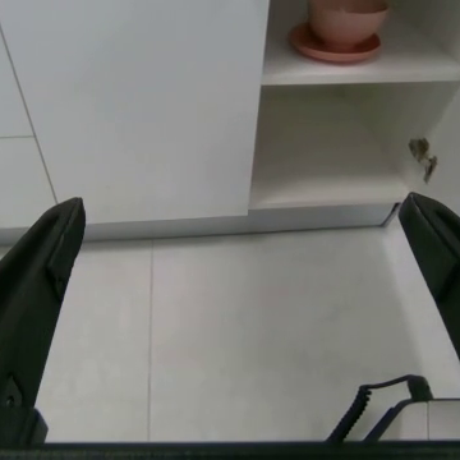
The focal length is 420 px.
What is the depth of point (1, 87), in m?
0.650
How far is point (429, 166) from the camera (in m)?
0.850
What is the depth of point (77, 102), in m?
0.679
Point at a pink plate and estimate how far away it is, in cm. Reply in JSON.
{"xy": [303, 40], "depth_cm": 77.4}
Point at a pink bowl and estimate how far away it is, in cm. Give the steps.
Location: (346, 21)
Edge pixels: (311, 25), (380, 25)
Size in the image = 380 - 311 = 69 px
Actual size ≈ 11.9 cm
Depth = focal length * actual size / size in the image = 420 * 11.9 / 69 = 72.4 cm
